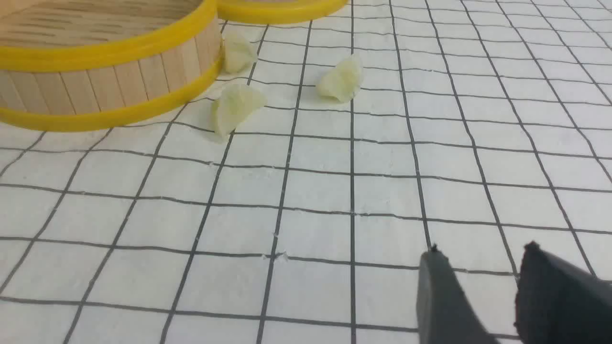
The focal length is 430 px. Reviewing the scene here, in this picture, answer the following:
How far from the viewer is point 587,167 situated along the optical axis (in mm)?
325

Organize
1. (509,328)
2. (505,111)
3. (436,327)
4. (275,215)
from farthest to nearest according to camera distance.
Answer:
(505,111)
(275,215)
(509,328)
(436,327)

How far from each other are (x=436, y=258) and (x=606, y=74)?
424 mm

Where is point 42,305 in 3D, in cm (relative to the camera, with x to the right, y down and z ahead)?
(-14.3, 6.9, 23.7)

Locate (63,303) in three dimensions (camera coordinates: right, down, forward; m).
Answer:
(-0.132, 0.068, 0.238)

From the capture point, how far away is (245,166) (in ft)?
1.05

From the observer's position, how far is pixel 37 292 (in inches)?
9.54

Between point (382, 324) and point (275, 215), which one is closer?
point (382, 324)

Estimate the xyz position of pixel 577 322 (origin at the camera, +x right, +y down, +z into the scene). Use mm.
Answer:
(59, 31, 94)

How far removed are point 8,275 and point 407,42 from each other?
408 mm

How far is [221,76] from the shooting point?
411 millimetres

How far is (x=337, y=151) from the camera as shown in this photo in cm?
33.3

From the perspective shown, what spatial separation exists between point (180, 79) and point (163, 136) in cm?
5.4

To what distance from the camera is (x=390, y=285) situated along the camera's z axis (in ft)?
0.82

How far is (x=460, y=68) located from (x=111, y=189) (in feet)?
1.10

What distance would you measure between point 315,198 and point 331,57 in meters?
0.20

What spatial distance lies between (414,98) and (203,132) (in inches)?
7.36

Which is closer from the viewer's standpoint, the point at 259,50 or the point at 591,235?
the point at 591,235

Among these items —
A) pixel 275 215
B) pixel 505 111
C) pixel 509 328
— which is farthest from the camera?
pixel 505 111

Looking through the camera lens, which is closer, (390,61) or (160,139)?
(160,139)

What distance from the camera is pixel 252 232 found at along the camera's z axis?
0.903 ft

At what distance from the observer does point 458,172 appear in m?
0.32

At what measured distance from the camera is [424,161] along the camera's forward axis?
32.7cm
